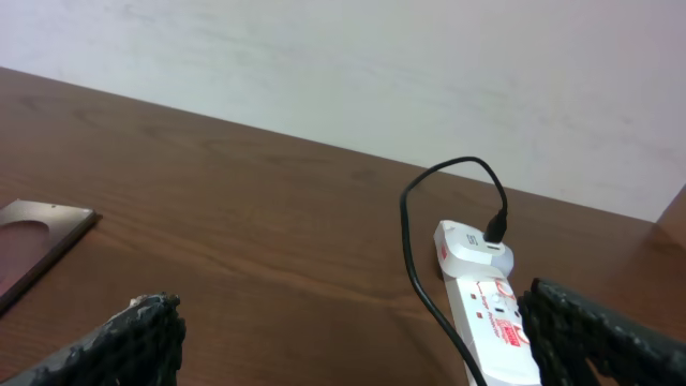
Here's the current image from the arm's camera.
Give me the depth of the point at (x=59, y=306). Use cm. 25.9cm
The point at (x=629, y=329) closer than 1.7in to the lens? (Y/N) N
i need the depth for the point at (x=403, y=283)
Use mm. 358mm
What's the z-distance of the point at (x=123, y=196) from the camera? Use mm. 383mm
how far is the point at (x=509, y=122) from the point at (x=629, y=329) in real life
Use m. 0.568m
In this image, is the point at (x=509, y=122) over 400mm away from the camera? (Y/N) Y
